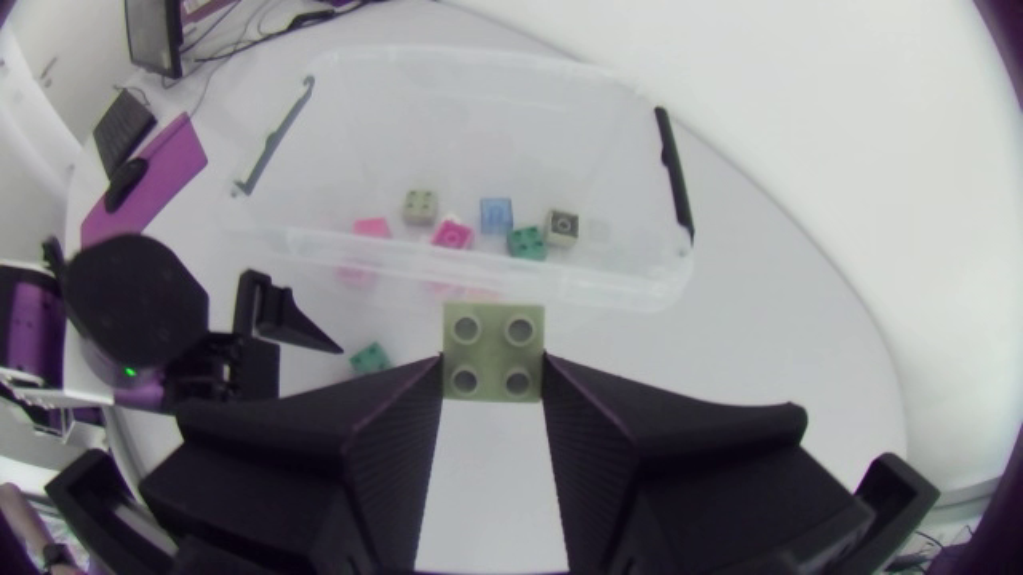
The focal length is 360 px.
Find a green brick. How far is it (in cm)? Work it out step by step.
Position in the image: (491, 329)
Edges: (444, 350), (543, 355)
Span in pixels = √((543 − 444)² + (355 − 350)²) = 99 px
True span ≈ 2.9 cm
Distance from the camera = focal length × true span ÷ span in pixels = 360 × 2.9 ÷ 99 = 10.5 cm
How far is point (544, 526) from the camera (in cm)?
25.8
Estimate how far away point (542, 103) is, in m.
0.284
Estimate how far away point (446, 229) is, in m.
0.357
